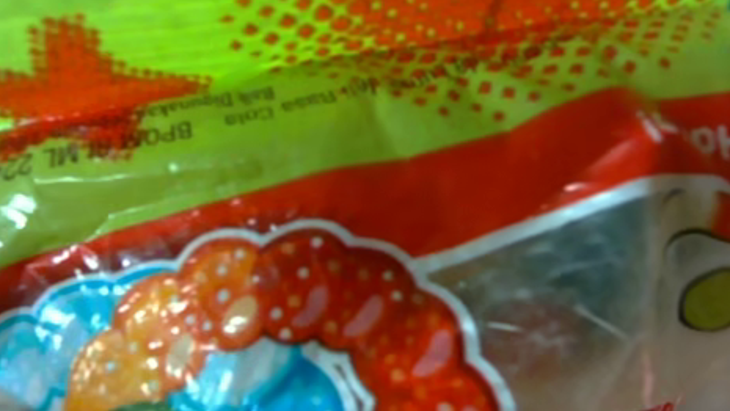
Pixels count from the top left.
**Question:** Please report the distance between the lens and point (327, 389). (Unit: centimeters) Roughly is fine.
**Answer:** 6

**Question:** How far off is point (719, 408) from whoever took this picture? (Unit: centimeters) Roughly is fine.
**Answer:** 33

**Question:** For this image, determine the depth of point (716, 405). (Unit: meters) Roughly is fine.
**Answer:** 0.33

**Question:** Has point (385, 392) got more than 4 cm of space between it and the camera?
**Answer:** Yes

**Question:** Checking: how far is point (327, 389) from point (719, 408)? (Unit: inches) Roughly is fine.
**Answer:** 15

